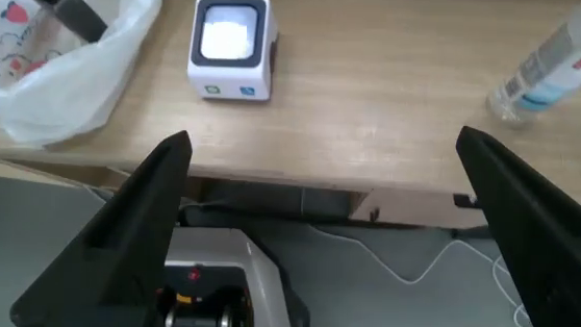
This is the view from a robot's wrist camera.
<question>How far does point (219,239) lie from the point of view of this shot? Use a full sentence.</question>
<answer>The depth of point (219,239) is 922 millimetres.</answer>
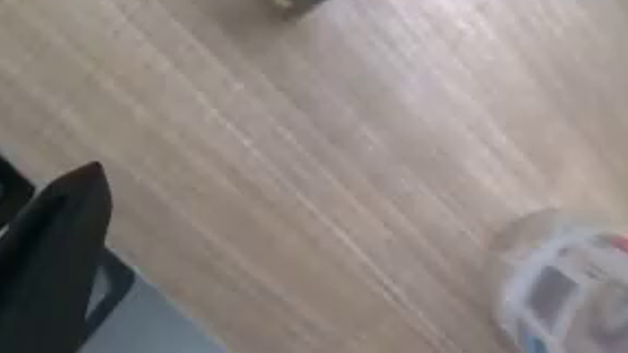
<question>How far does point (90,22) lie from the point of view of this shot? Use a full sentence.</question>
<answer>The depth of point (90,22) is 260 millimetres.</answer>
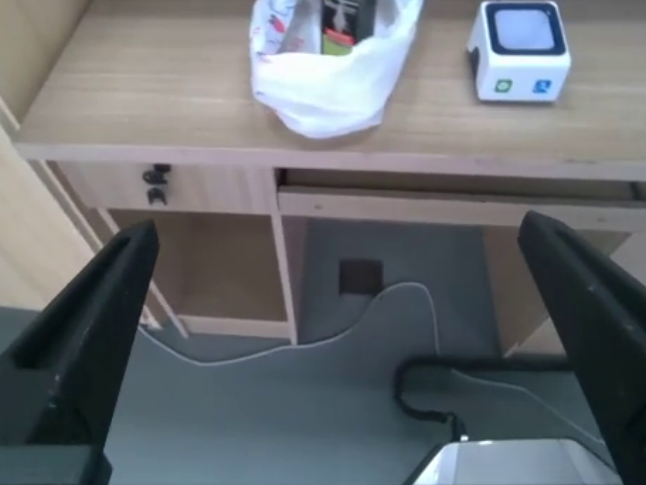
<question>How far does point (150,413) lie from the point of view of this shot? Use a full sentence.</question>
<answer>The depth of point (150,413) is 1061 millimetres.</answer>
